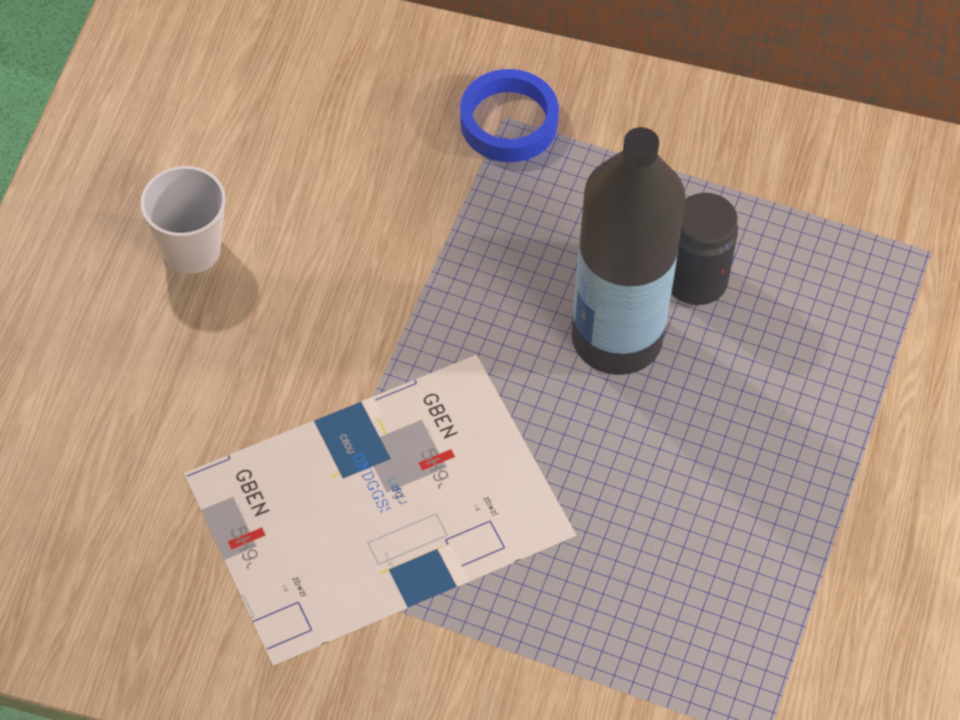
### What's the distance to the jar at (x=705, y=249) from the camera position? Use a full sentence.
In camera coordinates, the jar at (x=705, y=249) has a depth of 6.9 feet.

### Compute the depth of the bottle at (x=627, y=257) in camera coordinates. Use a full sentence.
The camera sees the bottle at (x=627, y=257) at a depth of 6.4 feet.

### How far back from the lens is the cup at (x=185, y=216)? Use a full sentence.
The distance between the lens and the cup at (x=185, y=216) is 7.2 feet.

### What's the z-distance of the spot at (x=572, y=263) from the camera? Use a full sentence.
From the lens, the spot at (x=572, y=263) is about 7.2 feet away.

### How long would a straight line from the spot at (x=572, y=263) to the cup at (x=185, y=216) be? Use a full sentence.
In the real scene, the spot at (x=572, y=263) and the cup at (x=185, y=216) are separated by 1.2 feet, point to point.

### At what distance from the camera does the spot at (x=350, y=542) appear? Use a full sentence.
The z-distance from the camera to the spot at (x=350, y=542) is 6.7 feet.

### What's the range from the camera to the spot at (x=563, y=96)? Use a full sentence.
Relative to the camera, the spot at (x=563, y=96) sits at a depth of 7.6 feet.

